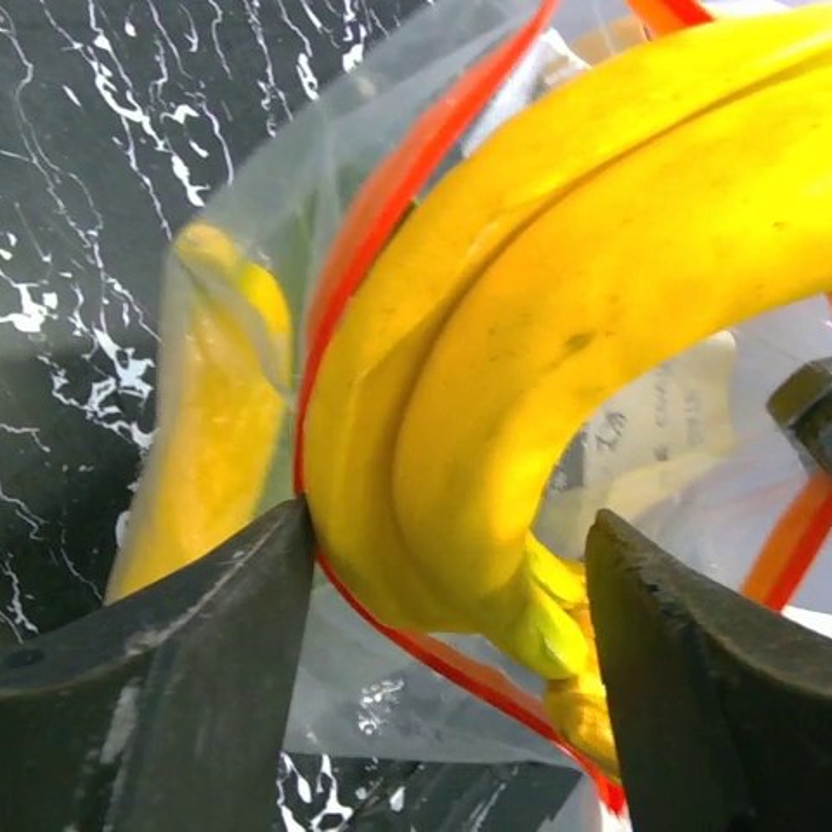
<question>What is the fingertip distance to the banana at [543, 151]?
A: 24.0 centimetres
B: 7.3 centimetres
C: 16.2 centimetres
D: 10.9 centimetres</question>
<answer>B</answer>
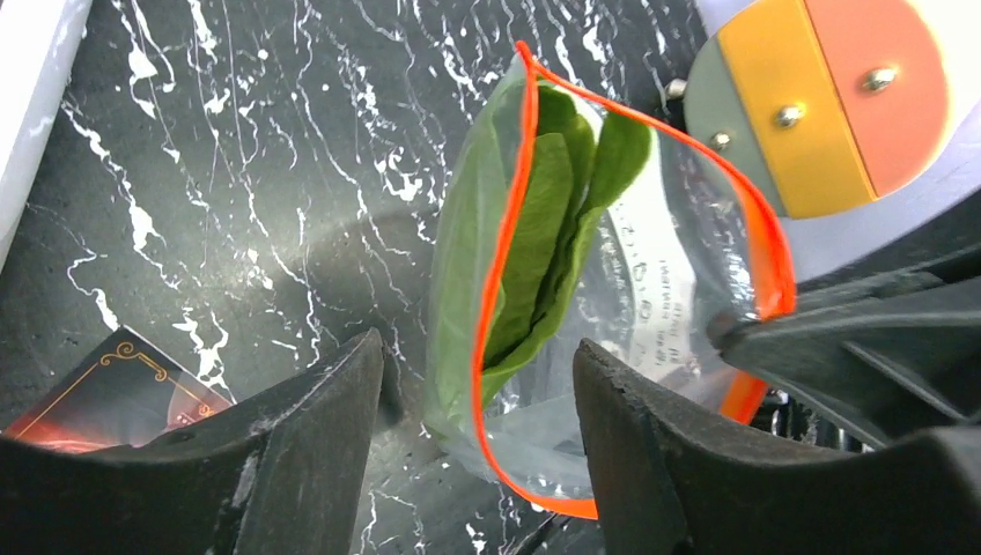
<question>What is the fingertip distance to the dark booklet?
A: 35.9 centimetres
B: 25.3 centimetres</question>
<answer>B</answer>
